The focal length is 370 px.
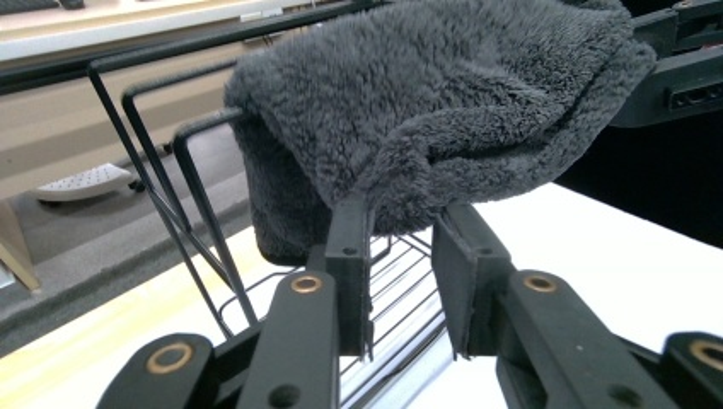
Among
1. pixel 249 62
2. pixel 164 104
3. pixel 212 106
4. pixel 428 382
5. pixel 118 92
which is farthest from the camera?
pixel 212 106

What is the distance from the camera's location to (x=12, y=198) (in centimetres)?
160.7

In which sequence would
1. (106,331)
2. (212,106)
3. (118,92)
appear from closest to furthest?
(106,331) → (118,92) → (212,106)

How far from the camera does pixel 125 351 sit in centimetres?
36.3

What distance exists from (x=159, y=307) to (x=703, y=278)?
58.2 cm

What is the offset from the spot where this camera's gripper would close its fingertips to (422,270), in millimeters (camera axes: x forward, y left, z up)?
(298, -57, -65)

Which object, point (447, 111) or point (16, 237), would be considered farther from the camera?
point (16, 237)

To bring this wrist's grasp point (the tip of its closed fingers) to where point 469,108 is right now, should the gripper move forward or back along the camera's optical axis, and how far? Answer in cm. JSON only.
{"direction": "forward", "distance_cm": 2.1}

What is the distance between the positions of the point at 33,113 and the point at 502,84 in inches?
52.72

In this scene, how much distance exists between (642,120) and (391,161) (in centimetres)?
11.2

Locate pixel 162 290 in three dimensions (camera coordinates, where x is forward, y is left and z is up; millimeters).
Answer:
(424, 229, -99)

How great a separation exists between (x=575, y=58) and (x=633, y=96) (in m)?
0.035

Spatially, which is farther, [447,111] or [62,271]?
[62,271]

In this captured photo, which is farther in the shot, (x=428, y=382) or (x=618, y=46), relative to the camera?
(x=428, y=382)

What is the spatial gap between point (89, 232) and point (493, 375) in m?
1.614

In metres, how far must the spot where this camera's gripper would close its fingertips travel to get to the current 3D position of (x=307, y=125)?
0.052

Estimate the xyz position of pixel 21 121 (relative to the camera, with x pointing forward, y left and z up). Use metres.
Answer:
(1.021, 0.947, 0.231)

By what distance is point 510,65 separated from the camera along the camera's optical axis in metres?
0.137

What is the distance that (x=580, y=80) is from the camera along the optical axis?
132 millimetres

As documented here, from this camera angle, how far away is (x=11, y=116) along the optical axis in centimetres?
100.2

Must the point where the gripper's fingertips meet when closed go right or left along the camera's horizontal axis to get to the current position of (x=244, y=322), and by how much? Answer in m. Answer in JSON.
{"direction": "left", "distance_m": 0.126}

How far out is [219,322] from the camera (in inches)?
11.39

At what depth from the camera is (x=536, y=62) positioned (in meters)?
0.135

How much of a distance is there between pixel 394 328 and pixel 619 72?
0.284m

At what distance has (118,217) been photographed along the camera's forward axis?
149.3cm

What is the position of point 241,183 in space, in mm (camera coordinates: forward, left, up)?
(1651, 539, 97)

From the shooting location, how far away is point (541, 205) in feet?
1.619
